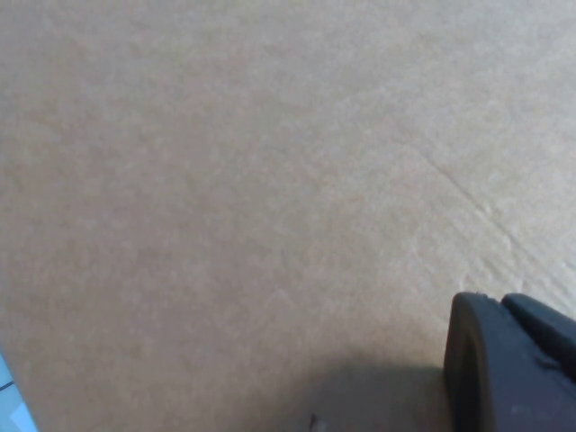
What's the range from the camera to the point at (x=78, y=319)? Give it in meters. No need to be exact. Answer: 0.09
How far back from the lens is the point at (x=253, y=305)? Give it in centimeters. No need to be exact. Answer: 10
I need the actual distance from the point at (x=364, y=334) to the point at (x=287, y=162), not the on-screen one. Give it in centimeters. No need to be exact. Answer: 4
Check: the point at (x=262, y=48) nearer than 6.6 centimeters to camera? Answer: no
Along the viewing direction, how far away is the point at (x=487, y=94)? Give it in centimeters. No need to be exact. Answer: 14
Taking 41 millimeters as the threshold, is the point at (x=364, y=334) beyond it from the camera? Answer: yes
